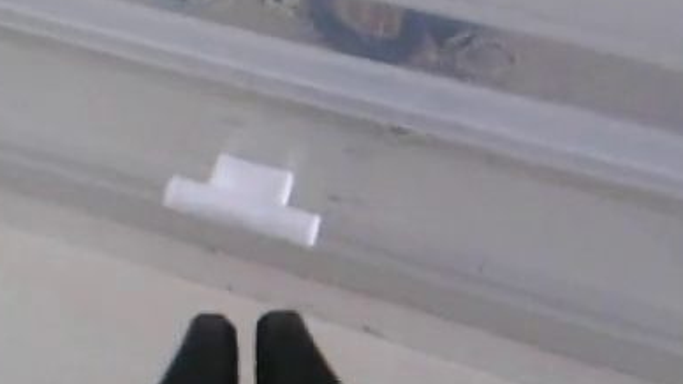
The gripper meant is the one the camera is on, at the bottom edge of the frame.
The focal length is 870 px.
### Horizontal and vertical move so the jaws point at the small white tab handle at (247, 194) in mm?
left by 0, up by 7

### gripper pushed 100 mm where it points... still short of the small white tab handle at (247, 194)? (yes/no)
no

